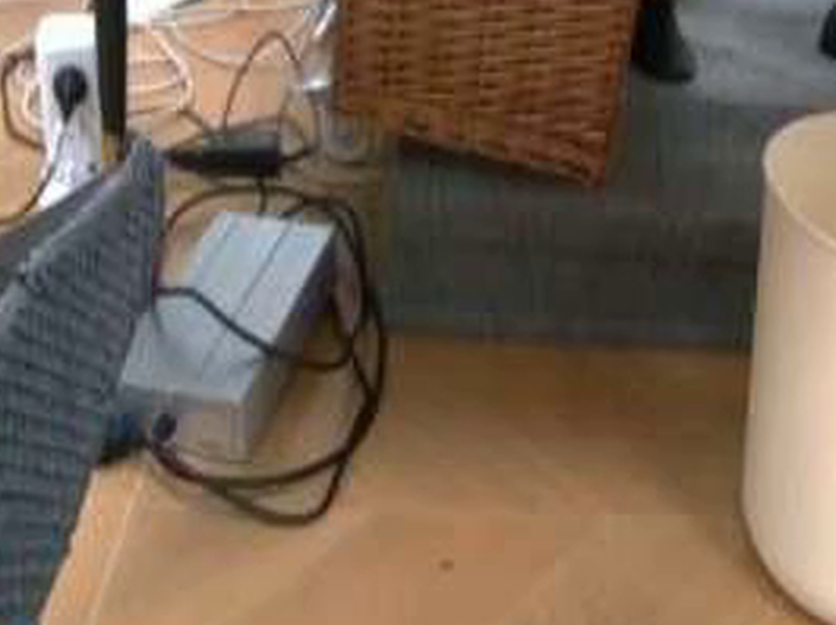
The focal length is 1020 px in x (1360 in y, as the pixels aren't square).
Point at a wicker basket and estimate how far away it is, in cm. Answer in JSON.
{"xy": [481, 33], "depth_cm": 101.9}
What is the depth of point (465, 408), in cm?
97.2
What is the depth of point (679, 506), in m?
0.881
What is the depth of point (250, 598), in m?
0.781
